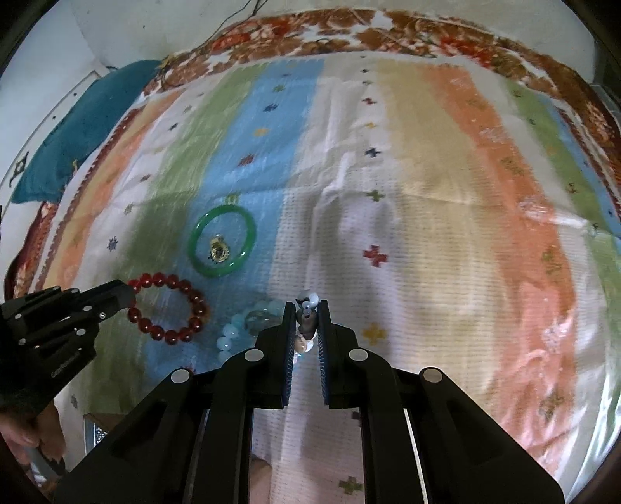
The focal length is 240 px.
Is the surface at 134,239 more remote from the camera than the surface at 495,197? (yes/no) yes
Is the surface at 204,233 more remote from the camera than the surface at 427,394? (yes/no) yes
Give me the depth of the surface at 287,193. Give it in m. Number only. 0.220
Tell me how far into the scene the surface at 481,151 sits, measured from the camera. Give it in m. Number only. 0.212
Give the depth of the surface at 345,205 relative to the camera. Give it in m. Number only. 0.201
